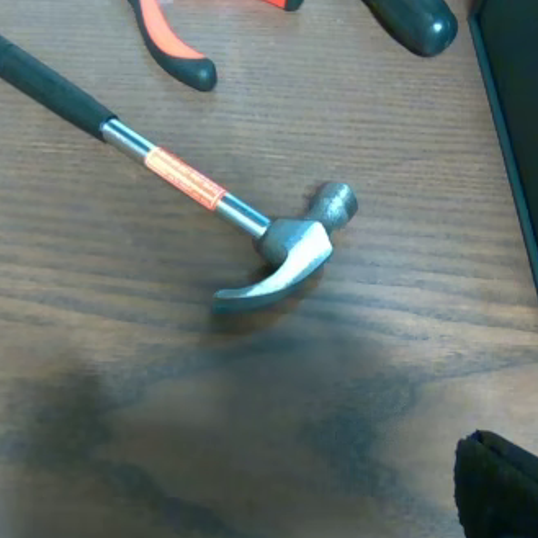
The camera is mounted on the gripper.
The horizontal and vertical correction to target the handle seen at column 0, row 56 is nine centimetres to the left and five centimetres up.
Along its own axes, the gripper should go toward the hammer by three centimetres to the right and zero centimetres up.
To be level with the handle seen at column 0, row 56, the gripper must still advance eighteen centimetres.
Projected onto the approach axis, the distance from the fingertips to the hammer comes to ten centimetres.
